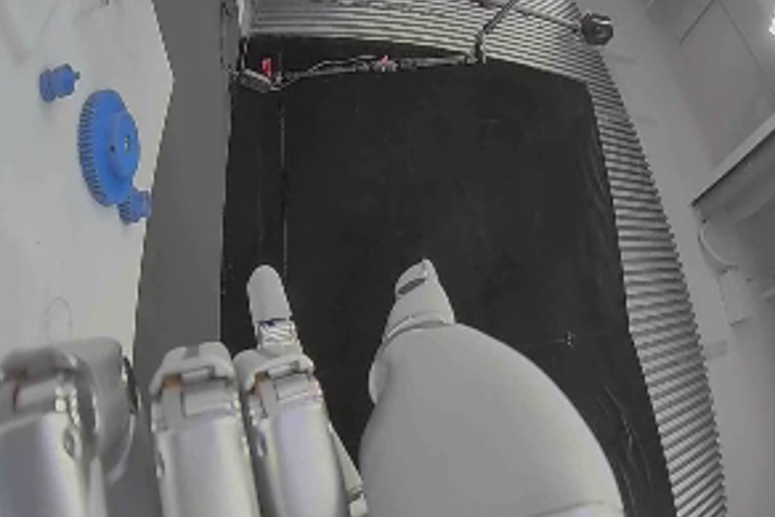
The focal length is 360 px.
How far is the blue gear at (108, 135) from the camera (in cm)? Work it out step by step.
Actual span ≈ 5.9 cm
Endpoints: (108, 91), (108, 205)
Apparent span = 205 - 91 = 114 px
Depth = focal length * actual span / apparent span = 360 * 5.9 / 114 = 18.6 cm
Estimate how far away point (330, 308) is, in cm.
86.2
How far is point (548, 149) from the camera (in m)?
1.119
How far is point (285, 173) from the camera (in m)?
0.888
